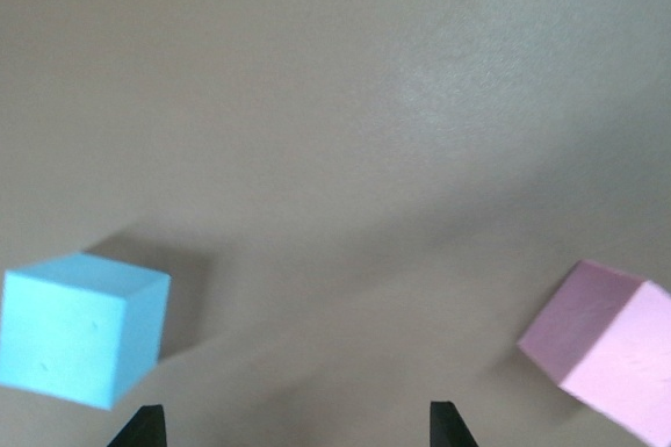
Prompt: How far from the camera would you say the light blue block @ x=84, y=315 is in centimetres? Reply in plain English.
Response: Maybe 22.0 cm.

Prompt: Gripper needs to face the light blue block @ x=84, y=315. What's the shift across and up/down in centimetres? Reply in plain English.
Response: The offset is 10.8 cm left and 2.0 cm up.

Prompt: Am I to the right of the small matte pink foam cube @ x=612, y=338, meaning I should slide left?
Response: no

Prompt: Would the gripper still be short of the small matte pink foam cube @ x=612, y=338 after advancing 10 cm in the direction it points?
Response: no

Prompt: In the wrist-mounted camera's picture, how far above or below the tool's aim does the small matte pink foam cube @ x=612, y=338 appear in centimetres? Reply in plain English.
Response: Nudge it 1.1 cm up.

